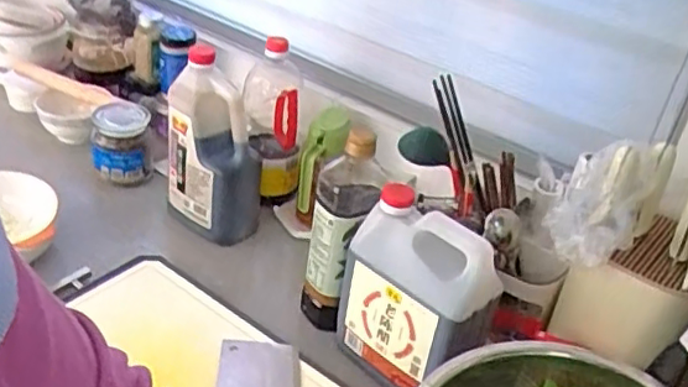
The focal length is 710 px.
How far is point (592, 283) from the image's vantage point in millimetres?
768

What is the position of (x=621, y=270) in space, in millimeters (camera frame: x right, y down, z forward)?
(279, 77, 731)

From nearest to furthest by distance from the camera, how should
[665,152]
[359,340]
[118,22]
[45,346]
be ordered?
[45,346]
[665,152]
[359,340]
[118,22]

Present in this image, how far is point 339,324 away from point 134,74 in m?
0.606

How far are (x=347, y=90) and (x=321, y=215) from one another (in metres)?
0.320

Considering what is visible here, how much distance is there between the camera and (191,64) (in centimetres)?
94.5

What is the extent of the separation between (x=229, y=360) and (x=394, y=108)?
1.477 feet

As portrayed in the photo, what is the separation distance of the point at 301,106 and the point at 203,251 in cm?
25.8

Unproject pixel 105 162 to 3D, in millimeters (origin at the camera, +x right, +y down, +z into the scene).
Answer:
(-367, -48, 1080)

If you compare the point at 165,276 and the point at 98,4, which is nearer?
the point at 165,276

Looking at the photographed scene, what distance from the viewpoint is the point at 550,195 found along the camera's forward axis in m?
0.868

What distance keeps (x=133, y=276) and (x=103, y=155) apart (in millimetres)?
223

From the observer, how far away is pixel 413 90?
1.009 m

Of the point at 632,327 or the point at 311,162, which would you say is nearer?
the point at 632,327

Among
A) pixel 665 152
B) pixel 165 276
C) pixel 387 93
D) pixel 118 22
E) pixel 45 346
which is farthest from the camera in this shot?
pixel 118 22

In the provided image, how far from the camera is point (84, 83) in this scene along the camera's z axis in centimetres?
119.7

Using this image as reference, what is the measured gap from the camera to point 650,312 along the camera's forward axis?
2.440 feet

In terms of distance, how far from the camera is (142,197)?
111.4 cm

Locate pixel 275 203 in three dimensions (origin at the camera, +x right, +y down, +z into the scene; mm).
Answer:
(-108, 16, 1117)

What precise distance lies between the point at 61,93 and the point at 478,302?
813 millimetres

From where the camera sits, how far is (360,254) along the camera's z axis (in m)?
0.839

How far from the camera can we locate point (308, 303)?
0.926m

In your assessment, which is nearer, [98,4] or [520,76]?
[520,76]
